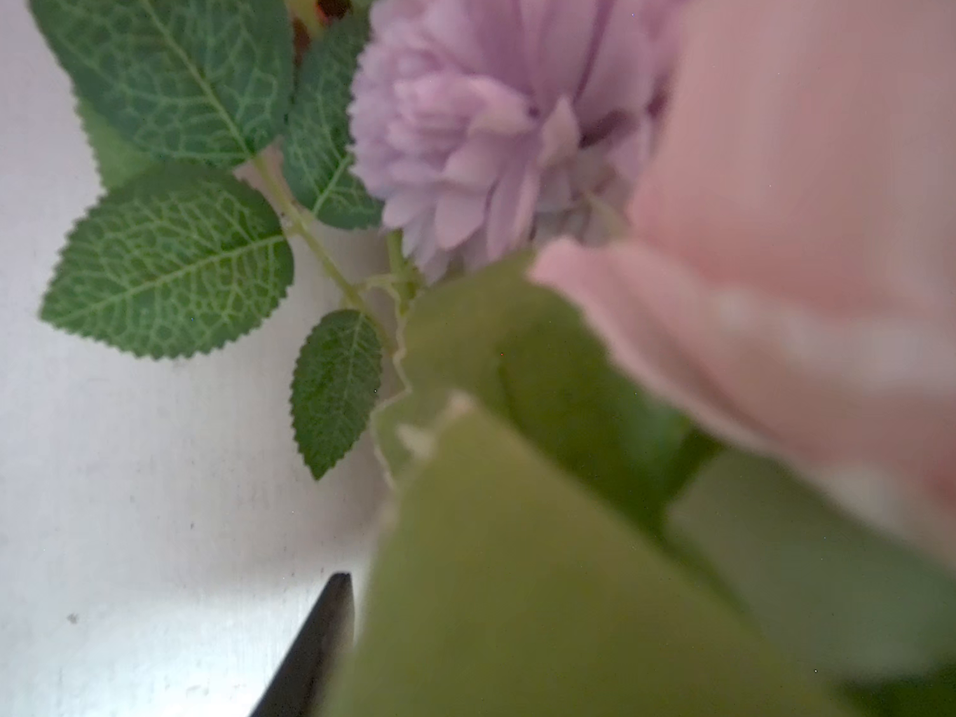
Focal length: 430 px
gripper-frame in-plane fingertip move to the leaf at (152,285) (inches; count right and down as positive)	-2.3, -2.3
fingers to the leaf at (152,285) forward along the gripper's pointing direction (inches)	1.0
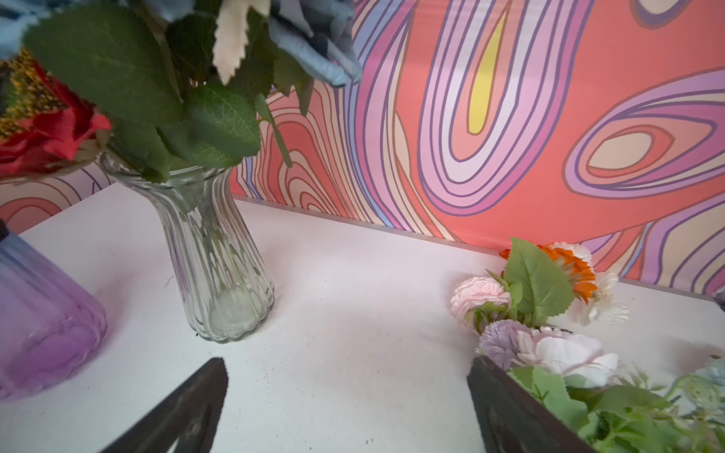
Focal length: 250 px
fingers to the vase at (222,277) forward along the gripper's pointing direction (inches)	5.8
